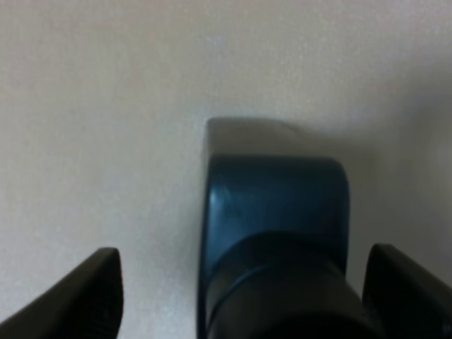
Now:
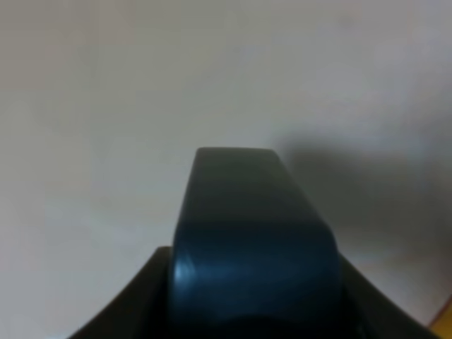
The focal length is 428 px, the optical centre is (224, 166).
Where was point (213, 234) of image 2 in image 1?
moved
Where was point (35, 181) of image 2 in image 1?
[131, 169]
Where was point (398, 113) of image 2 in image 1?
out of view
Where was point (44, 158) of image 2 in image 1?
[155, 141]
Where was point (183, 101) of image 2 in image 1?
[377, 126]
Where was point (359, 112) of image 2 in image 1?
out of view
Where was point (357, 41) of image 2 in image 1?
out of view
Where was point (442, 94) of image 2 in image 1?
out of view
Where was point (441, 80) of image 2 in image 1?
out of view
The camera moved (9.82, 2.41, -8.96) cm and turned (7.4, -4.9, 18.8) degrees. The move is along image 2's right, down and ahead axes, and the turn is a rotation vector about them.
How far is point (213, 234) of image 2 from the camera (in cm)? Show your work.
In image 1: it moved, so can't triangulate
Estimated depth: about 9.4 cm
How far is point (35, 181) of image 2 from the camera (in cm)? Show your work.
In image 1: (131, 169)
Lens distortion: small
Without the rotation = (131, 169) rotated by (-7.4, 4.9, -18.8) degrees = (182, 247)
Disparity in x = 182 - 35 = 147 px
Pixels from centre = 182 - 224 = -42 px
Depth = (focal length * move right - pixels from centre * move ahead) / disparity = (428 * 9.82 - (-42) * (-8.96)) / 147 = (4202.96 - 376.32) / 147 = 3826.64 / 147 = 26.0 cm
